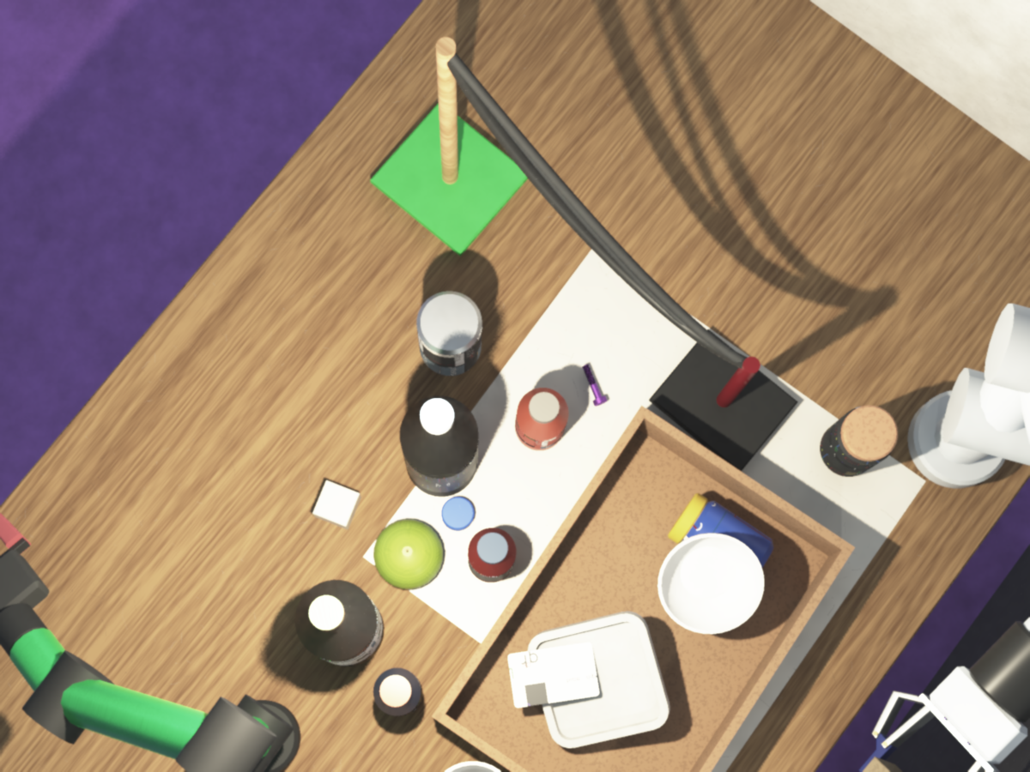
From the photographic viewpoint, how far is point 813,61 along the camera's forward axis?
206.9cm

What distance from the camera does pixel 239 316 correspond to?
200.1cm

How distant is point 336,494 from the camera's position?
1.932 meters

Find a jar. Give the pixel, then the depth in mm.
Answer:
[858,441], 1870 mm

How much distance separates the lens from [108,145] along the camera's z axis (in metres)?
3.000

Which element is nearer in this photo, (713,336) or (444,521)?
(713,336)

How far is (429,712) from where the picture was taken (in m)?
1.932

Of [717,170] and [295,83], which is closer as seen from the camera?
[717,170]

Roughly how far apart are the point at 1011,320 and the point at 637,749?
58.9cm

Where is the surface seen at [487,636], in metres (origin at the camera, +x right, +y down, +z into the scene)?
(-0.027, 0.251, 1.872)

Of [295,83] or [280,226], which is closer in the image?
[280,226]

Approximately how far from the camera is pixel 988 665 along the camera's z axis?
1.792 metres

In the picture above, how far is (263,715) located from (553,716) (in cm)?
30.4

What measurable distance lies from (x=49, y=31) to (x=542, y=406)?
5.004 feet

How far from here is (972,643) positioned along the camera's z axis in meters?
2.796

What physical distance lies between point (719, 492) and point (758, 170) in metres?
0.359

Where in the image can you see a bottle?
(397,691)

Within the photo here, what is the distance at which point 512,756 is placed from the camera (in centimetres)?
192.2

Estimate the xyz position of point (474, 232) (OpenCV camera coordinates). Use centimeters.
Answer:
(-4.4, -16.6, 200.8)
